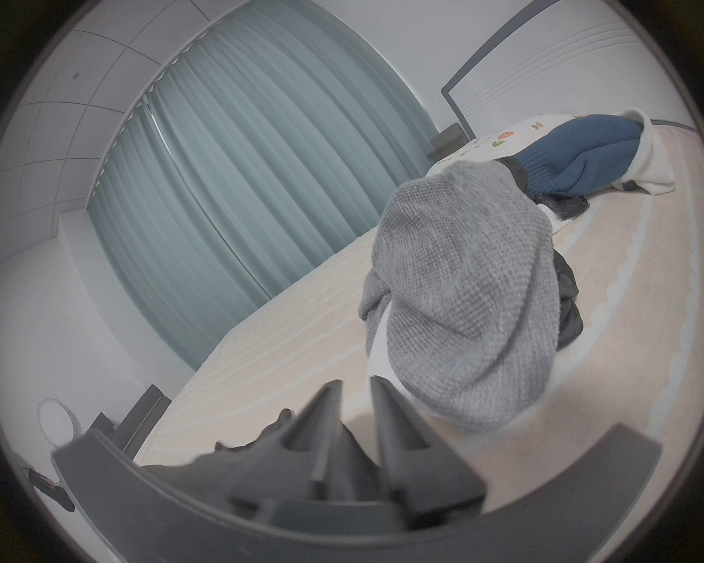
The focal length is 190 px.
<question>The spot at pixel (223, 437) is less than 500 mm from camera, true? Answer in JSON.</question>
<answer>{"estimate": true}</answer>
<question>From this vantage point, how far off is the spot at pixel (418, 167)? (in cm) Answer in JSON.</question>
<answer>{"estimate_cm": 118.7}</answer>
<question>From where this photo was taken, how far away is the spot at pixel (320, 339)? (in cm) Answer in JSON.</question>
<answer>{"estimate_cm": 30.9}</answer>
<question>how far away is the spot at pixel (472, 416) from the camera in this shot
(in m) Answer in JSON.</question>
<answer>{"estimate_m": 0.067}</answer>
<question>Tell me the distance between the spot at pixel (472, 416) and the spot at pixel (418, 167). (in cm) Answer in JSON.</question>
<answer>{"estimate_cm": 148.2}</answer>
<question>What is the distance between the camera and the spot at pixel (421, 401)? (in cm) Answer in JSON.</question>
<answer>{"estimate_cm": 9.4}</answer>
